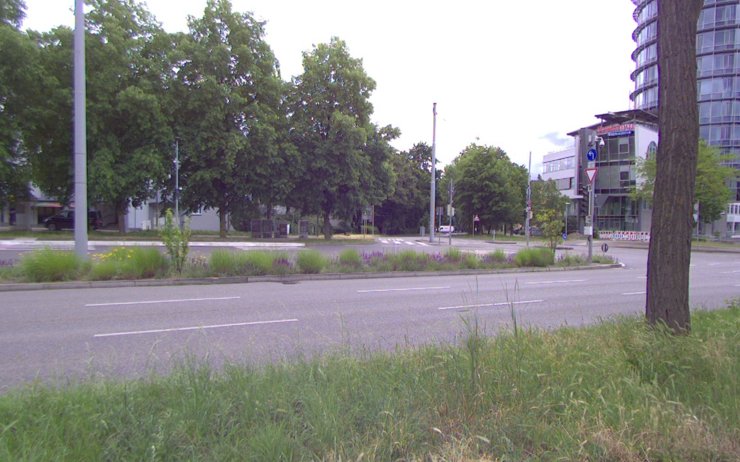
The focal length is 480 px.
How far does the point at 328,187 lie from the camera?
32366 mm

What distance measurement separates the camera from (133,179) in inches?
1121

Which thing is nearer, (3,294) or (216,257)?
(3,294)

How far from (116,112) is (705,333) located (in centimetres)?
3095

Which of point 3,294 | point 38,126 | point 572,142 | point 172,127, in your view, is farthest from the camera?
point 572,142

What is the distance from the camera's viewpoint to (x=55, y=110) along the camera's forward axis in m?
26.7

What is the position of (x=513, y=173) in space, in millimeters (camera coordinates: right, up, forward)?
(19026, 7467, 64459)

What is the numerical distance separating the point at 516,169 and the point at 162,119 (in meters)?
48.4

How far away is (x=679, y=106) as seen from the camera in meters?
5.40

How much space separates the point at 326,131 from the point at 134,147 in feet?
39.0

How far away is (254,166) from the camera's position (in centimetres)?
3075

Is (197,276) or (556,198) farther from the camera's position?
(556,198)

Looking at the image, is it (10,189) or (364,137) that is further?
(364,137)

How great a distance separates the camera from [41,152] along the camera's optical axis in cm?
2772

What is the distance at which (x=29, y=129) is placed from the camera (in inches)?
1042

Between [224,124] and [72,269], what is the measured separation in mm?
20602

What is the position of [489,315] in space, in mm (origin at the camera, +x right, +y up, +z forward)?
(2074, -1418, 8378)

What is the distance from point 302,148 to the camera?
108 ft

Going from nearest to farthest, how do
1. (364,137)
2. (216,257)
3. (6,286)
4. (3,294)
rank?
(3,294)
(6,286)
(216,257)
(364,137)

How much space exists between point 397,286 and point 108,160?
2352cm

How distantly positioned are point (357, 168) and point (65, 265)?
23.4m

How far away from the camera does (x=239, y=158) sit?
30.9m

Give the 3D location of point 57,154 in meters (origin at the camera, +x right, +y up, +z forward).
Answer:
(-18.92, 4.48, 28.02)
